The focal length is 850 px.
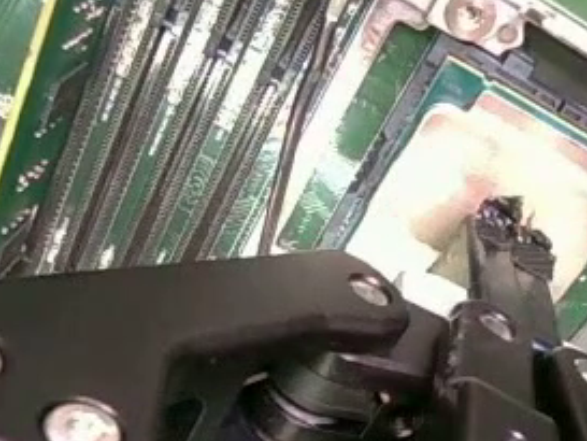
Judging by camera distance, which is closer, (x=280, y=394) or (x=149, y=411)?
(x=149, y=411)

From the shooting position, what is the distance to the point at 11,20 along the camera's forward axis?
0.547 feet

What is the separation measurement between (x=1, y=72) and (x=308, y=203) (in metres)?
0.061

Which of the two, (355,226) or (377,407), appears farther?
(355,226)

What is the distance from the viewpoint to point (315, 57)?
6.24 inches

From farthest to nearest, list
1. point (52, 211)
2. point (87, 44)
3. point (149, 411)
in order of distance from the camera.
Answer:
point (52, 211)
point (87, 44)
point (149, 411)

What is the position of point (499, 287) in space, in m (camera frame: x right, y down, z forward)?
(0.034, 0.011, 0.138)

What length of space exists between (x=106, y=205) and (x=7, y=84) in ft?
0.092

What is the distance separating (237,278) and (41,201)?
0.272 ft

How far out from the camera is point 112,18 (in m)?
0.159

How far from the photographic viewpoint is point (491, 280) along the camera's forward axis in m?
0.139

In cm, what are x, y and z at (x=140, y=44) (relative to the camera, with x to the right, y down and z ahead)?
(-2.6, -3.1, 16.2)

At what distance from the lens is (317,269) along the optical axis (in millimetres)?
113

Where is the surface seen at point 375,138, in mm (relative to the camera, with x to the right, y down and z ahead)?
(16, -15, 163)

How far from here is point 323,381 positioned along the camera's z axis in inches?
4.20

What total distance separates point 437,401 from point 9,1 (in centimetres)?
11.1

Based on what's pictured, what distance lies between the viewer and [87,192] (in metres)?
0.177

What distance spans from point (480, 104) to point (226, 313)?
0.243 ft

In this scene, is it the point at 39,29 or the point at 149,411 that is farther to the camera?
the point at 39,29

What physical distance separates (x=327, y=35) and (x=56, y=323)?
9.0 centimetres

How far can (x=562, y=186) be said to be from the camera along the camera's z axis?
0.504 ft

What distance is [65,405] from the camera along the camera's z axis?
7.3 centimetres

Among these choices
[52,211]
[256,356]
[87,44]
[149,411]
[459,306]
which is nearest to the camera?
[149,411]
